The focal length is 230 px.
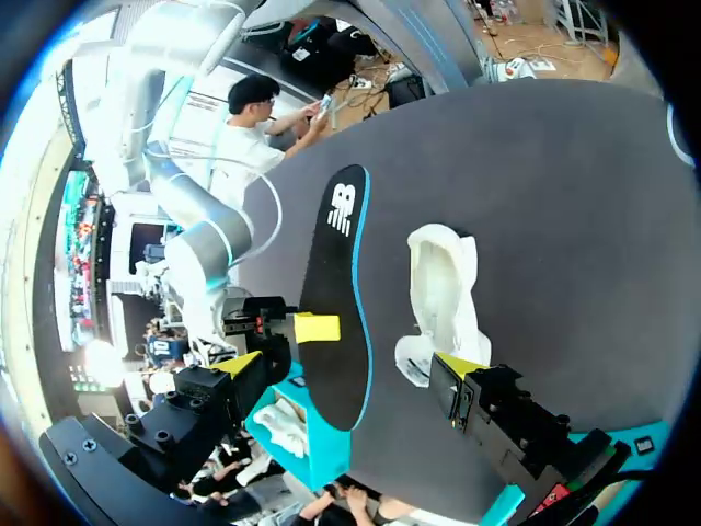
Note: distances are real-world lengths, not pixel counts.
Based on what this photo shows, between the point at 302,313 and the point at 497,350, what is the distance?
0.305 m

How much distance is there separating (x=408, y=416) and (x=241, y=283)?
2.659 feet

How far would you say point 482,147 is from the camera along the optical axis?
0.317 m

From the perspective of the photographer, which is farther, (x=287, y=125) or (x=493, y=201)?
(x=287, y=125)

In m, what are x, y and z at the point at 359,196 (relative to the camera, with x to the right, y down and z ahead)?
(0.010, -0.064, 0.202)

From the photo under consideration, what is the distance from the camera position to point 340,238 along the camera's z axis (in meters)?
0.205

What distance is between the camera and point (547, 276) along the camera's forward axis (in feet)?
0.825

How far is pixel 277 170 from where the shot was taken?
75.0 centimetres

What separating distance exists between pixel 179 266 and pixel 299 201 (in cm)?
41.6

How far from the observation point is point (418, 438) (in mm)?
366

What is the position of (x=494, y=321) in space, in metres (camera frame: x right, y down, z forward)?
(0.229, 0.084, 0.306)

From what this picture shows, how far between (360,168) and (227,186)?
3.917 feet

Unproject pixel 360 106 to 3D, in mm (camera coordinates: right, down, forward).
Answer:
(93, -1234, 1465)

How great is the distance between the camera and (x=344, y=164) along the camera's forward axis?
533mm

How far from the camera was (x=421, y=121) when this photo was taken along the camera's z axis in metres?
0.394

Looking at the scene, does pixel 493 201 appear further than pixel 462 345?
Yes

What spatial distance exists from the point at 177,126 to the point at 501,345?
439.3 centimetres

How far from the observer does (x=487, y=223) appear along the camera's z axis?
319 millimetres

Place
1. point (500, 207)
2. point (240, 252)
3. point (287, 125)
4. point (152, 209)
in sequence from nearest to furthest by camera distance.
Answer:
point (500, 207)
point (240, 252)
point (287, 125)
point (152, 209)

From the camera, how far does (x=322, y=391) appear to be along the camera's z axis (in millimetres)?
202

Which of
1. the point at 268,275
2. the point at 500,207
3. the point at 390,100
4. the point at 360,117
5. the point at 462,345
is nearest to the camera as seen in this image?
the point at 462,345

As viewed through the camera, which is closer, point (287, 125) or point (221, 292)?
point (221, 292)

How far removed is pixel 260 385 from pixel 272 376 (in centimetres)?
17.9
